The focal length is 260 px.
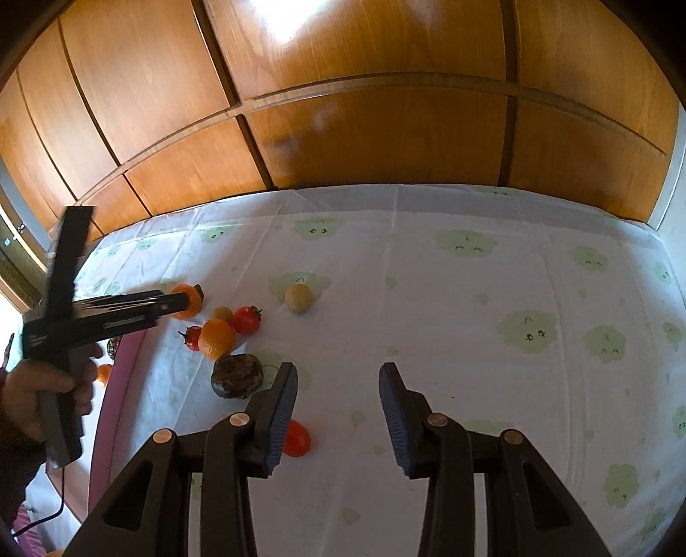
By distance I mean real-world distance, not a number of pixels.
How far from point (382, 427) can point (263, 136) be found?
0.41 m

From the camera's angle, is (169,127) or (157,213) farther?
(157,213)

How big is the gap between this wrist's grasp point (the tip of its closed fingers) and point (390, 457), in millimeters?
94

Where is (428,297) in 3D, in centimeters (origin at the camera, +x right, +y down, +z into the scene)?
(8.5, -0.2, 23.6)

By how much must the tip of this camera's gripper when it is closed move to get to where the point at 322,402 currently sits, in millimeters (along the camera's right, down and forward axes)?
(-13, 45, 71)

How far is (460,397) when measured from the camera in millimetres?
179

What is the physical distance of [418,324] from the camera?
223 mm

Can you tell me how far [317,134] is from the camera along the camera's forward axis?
1.063 ft

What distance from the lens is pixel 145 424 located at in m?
0.20

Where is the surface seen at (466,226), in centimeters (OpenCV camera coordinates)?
(15.4, -8.8, 27.9)

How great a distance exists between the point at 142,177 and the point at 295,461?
0.62 metres

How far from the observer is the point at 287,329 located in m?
0.25

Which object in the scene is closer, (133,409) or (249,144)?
(133,409)

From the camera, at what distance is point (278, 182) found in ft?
1.34

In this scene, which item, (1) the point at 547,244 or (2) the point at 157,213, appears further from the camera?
(2) the point at 157,213

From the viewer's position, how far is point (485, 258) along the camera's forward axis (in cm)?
24.9

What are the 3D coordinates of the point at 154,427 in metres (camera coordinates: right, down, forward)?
(-0.190, 0.133, 0.201)

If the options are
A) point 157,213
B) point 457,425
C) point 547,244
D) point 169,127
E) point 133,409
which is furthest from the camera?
point 157,213

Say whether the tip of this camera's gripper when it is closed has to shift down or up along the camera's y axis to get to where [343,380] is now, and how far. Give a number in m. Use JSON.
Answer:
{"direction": "down", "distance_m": 0.029}

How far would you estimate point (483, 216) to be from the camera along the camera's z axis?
0.28 meters

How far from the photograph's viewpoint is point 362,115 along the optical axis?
0.29m

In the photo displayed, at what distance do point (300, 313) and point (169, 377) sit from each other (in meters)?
0.16

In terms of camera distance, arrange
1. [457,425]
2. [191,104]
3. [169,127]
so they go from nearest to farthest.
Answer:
1. [457,425]
2. [191,104]
3. [169,127]

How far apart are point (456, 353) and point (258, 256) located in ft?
0.81

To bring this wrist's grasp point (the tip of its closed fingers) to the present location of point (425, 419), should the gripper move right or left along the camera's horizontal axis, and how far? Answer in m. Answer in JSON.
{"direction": "right", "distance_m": 0.028}

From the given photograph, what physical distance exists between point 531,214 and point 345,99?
0.953ft

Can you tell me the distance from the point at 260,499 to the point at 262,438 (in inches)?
5.85
